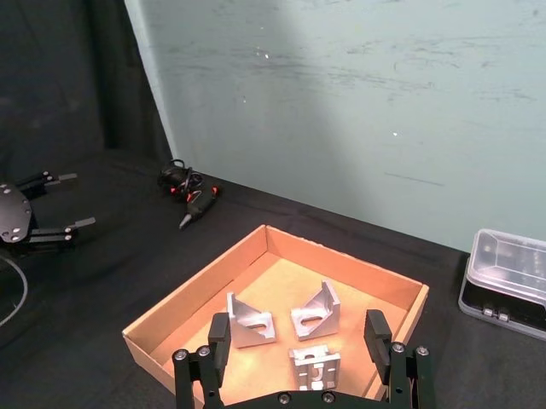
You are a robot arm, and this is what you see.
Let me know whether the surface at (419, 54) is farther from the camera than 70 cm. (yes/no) No.
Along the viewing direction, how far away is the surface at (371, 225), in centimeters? 47 cm.
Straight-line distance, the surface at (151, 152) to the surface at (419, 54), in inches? 31 in.
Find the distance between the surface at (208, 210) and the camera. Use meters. 0.54 m.
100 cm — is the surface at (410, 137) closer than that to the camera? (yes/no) Yes.
